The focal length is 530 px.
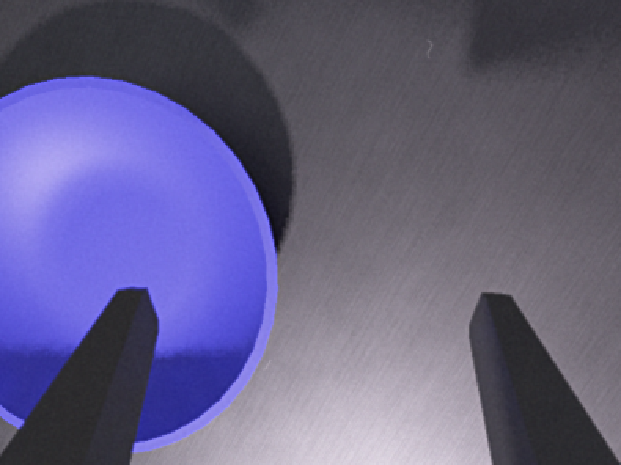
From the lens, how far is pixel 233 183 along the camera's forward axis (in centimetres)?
15.9

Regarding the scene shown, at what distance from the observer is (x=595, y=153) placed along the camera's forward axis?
0.526 ft

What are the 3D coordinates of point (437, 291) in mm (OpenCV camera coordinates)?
(42, 19, 173)

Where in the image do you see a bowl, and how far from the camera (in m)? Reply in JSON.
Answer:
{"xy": [88, 230], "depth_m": 0.185}

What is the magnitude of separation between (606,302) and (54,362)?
186mm

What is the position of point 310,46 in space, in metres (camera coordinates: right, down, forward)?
(0.000, -0.060, 0.170)

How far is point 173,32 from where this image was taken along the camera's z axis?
17.6 centimetres

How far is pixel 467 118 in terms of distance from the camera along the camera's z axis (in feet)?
0.542

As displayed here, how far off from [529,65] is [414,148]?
0.043 m

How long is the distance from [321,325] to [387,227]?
0.041 metres

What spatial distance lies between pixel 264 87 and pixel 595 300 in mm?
127

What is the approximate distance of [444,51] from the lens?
0.538ft

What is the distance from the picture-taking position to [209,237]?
0.583ft

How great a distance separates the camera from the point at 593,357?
16.7 cm

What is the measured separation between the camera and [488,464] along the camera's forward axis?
17.7 cm
